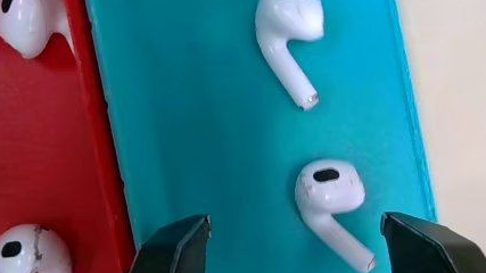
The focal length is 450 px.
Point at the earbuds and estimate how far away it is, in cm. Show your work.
Location: (331, 198)
Edges: (324, 160), (339, 256)
Size in the image = sqrt((339 - 324)**2 + (256 - 160)**2) = 97 px
Physical size ~ 2.8 cm
Distance from the camera = focal length * physical size / size in the image = 450 * 2.8 / 97 = 13.0 cm
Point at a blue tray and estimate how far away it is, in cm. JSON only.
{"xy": [208, 61], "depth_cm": 13.5}
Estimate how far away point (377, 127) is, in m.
0.136
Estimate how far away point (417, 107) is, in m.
0.136
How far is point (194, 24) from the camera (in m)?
0.134
